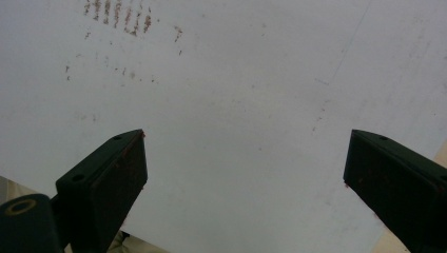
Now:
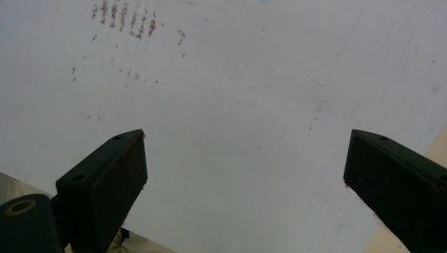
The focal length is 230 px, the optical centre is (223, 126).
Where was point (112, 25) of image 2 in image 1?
[105, 22]
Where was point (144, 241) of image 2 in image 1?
[143, 242]
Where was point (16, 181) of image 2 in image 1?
[14, 182]
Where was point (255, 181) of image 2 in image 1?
[256, 183]
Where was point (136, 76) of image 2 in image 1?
[132, 75]
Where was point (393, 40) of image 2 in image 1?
[403, 36]
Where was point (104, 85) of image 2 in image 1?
[99, 85]
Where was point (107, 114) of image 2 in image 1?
[102, 114]
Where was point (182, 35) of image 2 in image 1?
[179, 31]
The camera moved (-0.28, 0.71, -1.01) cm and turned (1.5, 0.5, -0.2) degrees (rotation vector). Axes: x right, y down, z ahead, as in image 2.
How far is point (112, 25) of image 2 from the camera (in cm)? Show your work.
Match in image 1: (105, 22)
Lens distortion: small
Without the rotation = (105, 22) rotated by (-1.5, -0.5, 0.2) degrees = (104, 28)
Disparity in x = 104 - 112 = -8 px, too small to triangulate
Estimated depth ≈ 25.8 cm
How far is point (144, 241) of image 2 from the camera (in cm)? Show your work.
Match in image 1: (143, 242)
Lens distortion: small
Without the rotation = (143, 242) rotated by (-1.5, -0.5, 0.2) degrees = (139, 250)
Disparity in y = 250 - 241 = 9 px, too small to triangulate
Estimated depth ≈ 30.7 cm
